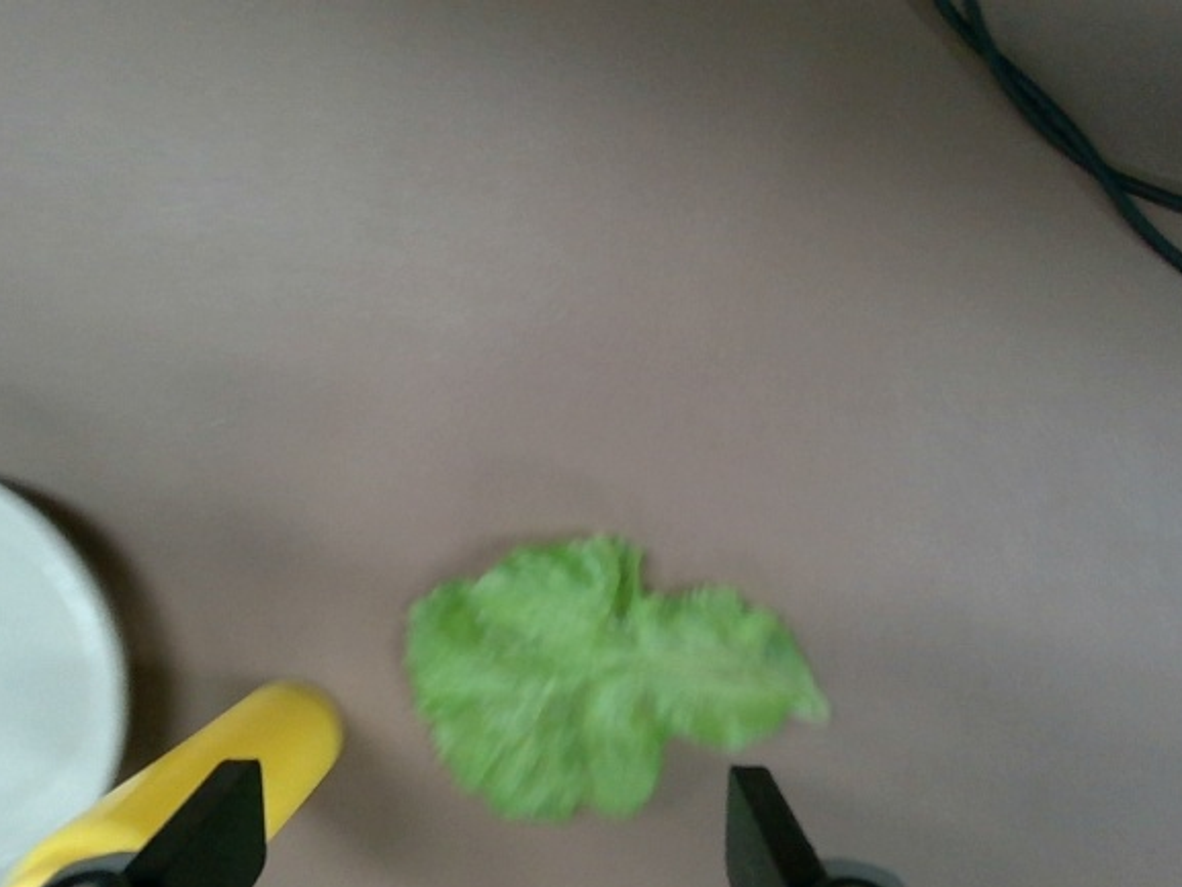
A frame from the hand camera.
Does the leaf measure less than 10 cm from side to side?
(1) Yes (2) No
2
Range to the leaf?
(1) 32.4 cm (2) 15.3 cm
1
